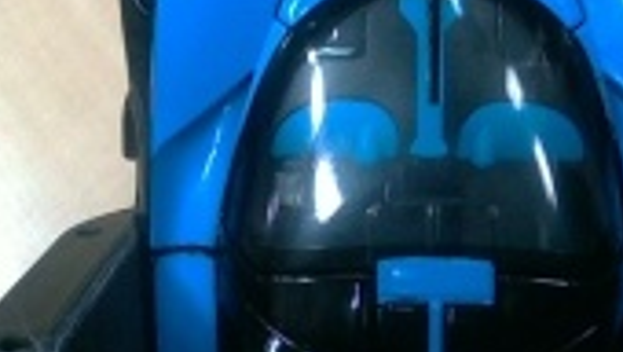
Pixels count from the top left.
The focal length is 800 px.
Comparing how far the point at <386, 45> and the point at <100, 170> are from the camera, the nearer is the point at <386, 45>.
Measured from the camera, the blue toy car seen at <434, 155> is 2.9in away.
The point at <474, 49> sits 2.9in from the camera.
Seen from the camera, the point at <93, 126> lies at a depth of 6.3in.
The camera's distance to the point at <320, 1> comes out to 3.0in.
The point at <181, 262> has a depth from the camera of 3.1in.
